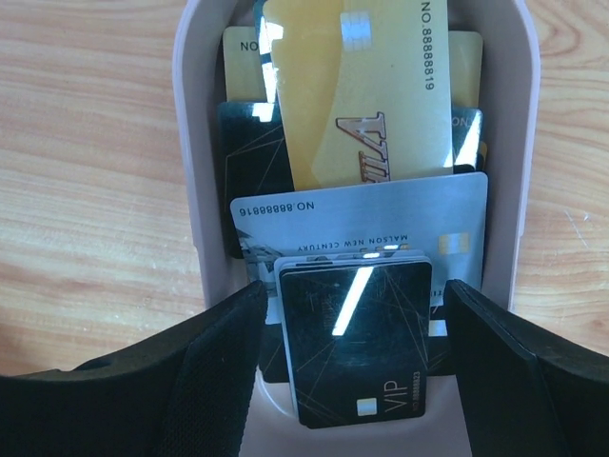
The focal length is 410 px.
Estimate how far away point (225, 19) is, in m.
0.129
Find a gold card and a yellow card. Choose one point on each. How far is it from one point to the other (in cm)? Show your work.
Gold card: at (465, 40), depth: about 13.4 cm
Yellow card: at (359, 49), depth: about 12.4 cm
Gap in the image plane: about 3.6 cm
Depth gap = 13.4 - 12.4 = 1.0 cm
Total distance = sqrt(gap in the image plane^2 + depth gap^2) = sqrt(3.6^2 + 1.0^2) = 3.7 cm
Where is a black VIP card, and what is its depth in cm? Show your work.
Location: (356, 308)
Opposite edges: (286, 349), (427, 341)
Span in pixels = sqrt((427 - 286)^2 + (349 - 341)^2) = 141 px
True span: about 5.6 cm
Depth = focal length * true span / span in pixels = 410 * 5.6 / 141 = 16.3 cm
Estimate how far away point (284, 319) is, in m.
0.153
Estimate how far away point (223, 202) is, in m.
0.135
